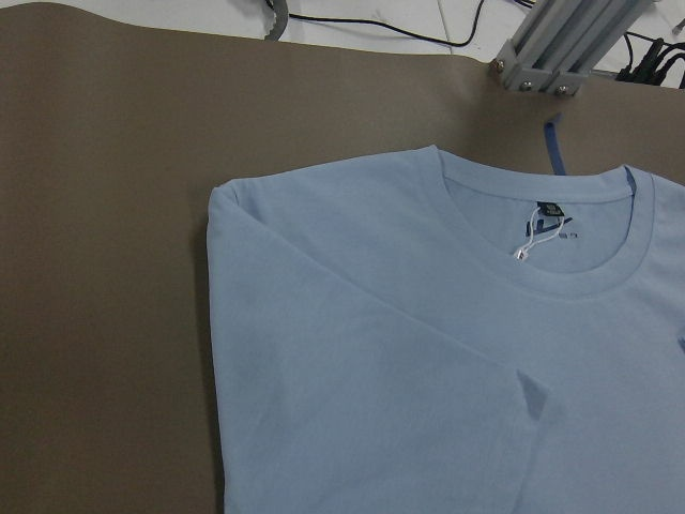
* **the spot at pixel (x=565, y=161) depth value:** 38 centimeters
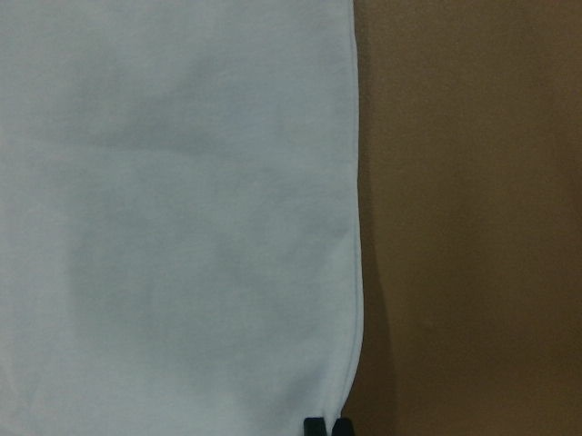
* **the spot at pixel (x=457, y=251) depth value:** 16 centimeters
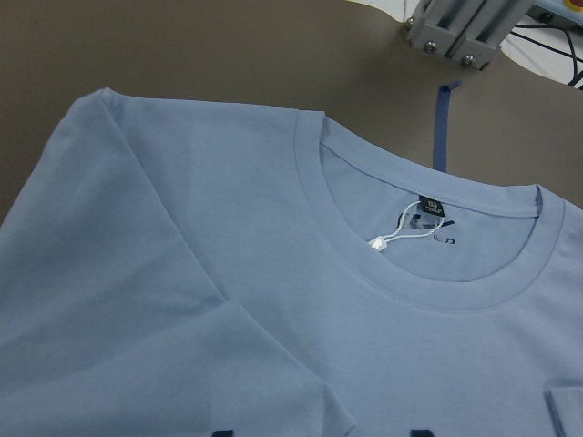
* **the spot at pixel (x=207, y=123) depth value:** 26 centimeters
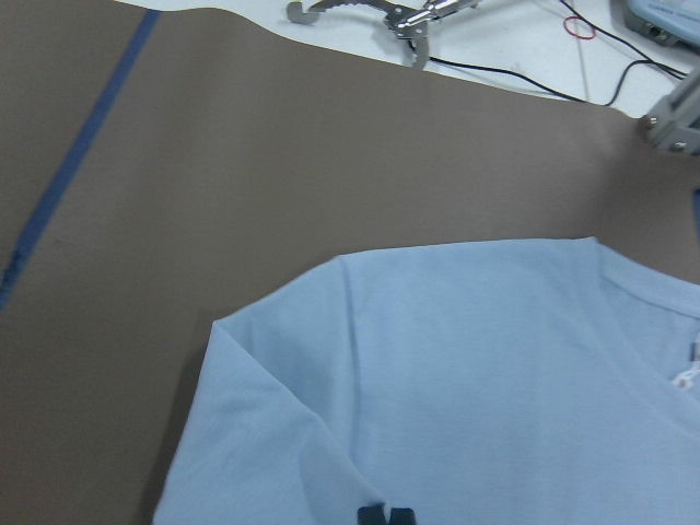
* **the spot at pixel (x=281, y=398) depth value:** 22 centimeters
